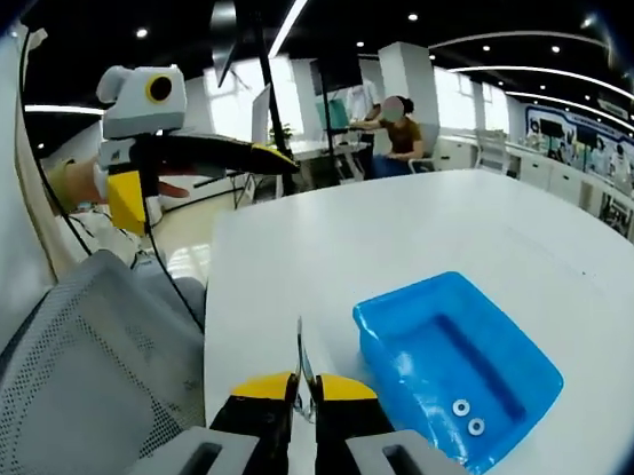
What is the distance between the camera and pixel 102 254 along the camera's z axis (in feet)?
0.563

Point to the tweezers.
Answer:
(301, 364)

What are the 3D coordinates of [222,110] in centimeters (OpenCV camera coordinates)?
(-156.8, -220.9, 351.0)

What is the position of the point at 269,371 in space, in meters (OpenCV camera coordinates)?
(-0.044, 0.126, 0.200)

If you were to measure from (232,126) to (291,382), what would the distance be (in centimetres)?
432.3

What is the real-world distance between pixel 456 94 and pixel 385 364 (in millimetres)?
5361

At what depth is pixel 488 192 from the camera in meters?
0.599

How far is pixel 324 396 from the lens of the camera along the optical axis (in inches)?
3.02

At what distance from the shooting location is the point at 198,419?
0.165 m

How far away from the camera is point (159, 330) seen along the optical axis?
0.647ft

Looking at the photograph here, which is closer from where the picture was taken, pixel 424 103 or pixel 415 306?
pixel 415 306

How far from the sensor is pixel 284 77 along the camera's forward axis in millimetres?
3573

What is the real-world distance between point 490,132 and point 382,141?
1274 millimetres

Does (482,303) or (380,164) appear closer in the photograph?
(482,303)

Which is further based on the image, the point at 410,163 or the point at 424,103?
the point at 424,103

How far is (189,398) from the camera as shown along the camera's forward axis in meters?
0.175

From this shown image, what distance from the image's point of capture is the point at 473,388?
14.7 centimetres

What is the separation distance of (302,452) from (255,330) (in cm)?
14.9
